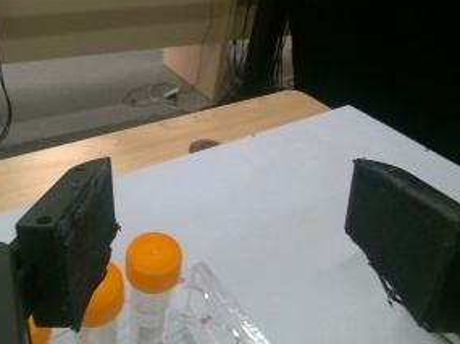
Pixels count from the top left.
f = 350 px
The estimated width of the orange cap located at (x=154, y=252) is 0.019m.
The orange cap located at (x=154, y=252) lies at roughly 0.128m from the camera.
